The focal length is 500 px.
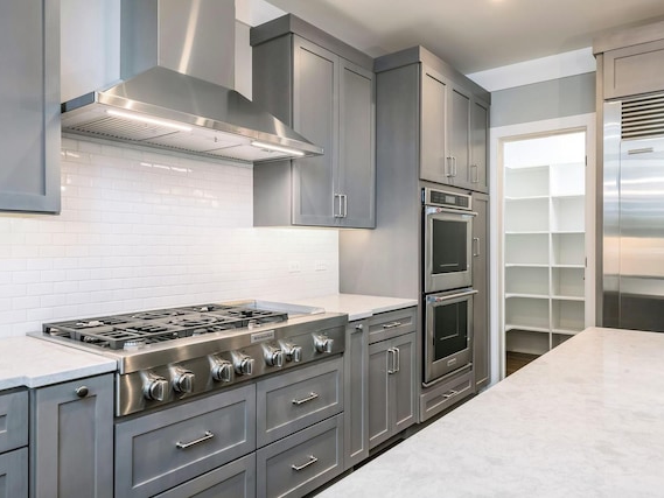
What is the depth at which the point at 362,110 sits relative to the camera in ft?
11.0

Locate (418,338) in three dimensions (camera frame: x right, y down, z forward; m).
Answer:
(0.57, 0.60, 3.33)

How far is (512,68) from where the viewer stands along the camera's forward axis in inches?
164

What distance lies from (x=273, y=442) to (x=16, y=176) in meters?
1.45

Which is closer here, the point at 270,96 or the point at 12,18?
the point at 12,18

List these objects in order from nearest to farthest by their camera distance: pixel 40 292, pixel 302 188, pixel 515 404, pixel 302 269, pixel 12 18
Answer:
pixel 515 404
pixel 12 18
pixel 40 292
pixel 302 188
pixel 302 269

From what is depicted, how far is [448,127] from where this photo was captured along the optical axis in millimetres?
3660

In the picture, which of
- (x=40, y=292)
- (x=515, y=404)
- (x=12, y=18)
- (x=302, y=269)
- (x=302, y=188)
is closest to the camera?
(x=515, y=404)

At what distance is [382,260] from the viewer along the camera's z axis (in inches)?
137

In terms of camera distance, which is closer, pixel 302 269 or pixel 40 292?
pixel 40 292

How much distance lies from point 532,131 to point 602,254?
1.35m

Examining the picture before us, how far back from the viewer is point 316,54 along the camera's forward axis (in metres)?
2.96

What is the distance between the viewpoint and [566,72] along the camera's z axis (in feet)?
12.9

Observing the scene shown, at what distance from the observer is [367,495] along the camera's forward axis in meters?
0.73

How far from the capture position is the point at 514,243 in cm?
583

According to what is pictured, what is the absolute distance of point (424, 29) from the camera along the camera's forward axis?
3487mm

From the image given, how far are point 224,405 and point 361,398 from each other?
1031 millimetres

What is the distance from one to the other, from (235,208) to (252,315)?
2.65 ft

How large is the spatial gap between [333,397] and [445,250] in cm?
150

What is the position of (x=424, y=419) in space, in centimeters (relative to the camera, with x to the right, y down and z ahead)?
(62, 115, 337)

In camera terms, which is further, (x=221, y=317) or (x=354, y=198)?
(x=354, y=198)

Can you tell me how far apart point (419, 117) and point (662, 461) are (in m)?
2.74

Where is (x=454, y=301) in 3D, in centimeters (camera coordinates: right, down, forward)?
(89, 38, 364)
